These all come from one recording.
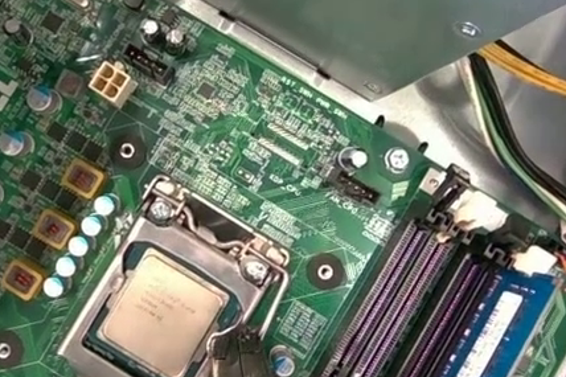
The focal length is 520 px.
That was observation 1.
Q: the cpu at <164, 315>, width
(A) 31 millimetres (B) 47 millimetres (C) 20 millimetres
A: (A)
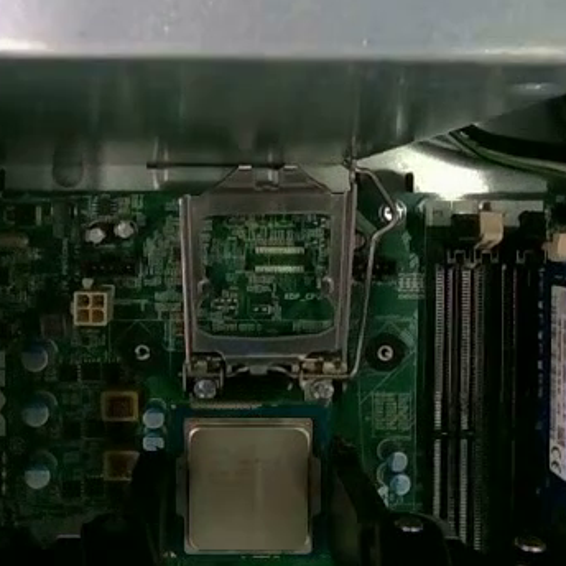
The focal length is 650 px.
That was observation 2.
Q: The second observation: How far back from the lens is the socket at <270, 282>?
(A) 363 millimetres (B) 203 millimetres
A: (B)
